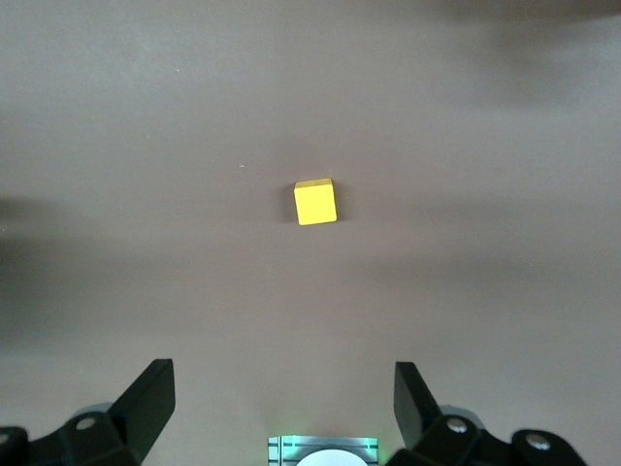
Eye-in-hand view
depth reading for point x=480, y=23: 46.0 centimeters
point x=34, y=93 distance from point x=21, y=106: 2.6 centimeters
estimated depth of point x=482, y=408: 63.9 centimeters
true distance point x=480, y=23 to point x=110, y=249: 59.2 centimeters
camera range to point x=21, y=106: 49.5 centimeters
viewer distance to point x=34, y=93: 49.0 centimeters
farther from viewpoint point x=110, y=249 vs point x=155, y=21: point x=110, y=249
